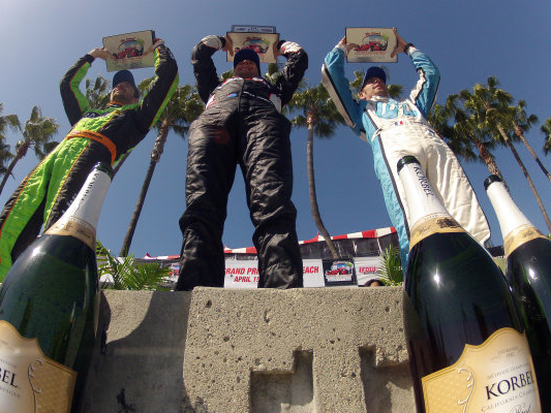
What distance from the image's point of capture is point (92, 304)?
1.19 metres

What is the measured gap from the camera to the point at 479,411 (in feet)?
2.69

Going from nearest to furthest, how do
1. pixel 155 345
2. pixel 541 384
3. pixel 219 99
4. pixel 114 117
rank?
pixel 541 384
pixel 155 345
pixel 219 99
pixel 114 117

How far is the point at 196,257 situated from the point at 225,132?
32.8 inches

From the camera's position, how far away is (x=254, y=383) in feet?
3.94

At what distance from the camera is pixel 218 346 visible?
1220 mm

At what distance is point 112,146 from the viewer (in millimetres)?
2769

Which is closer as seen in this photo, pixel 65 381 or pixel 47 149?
pixel 65 381

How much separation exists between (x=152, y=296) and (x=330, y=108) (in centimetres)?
1634

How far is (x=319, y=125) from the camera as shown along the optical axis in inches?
681

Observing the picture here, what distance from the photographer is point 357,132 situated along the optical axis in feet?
9.68

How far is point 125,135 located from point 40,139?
17.0 meters

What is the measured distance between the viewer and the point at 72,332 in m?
1.05

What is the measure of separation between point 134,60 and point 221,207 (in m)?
2.35

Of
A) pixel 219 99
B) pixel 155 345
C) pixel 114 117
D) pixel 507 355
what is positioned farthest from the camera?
pixel 114 117

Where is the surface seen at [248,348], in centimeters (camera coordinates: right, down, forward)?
(-9, 46, 121)

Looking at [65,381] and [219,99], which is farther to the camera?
[219,99]

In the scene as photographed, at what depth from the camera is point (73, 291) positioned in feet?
3.64

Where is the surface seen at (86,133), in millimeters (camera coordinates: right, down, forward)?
(-1386, -534, 2709)

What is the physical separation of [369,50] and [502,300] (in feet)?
10.2

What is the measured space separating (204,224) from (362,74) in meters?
15.5

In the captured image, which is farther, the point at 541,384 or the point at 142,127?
the point at 142,127

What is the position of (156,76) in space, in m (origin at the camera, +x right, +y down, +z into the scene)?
(-0.97, -1.06, 3.02)
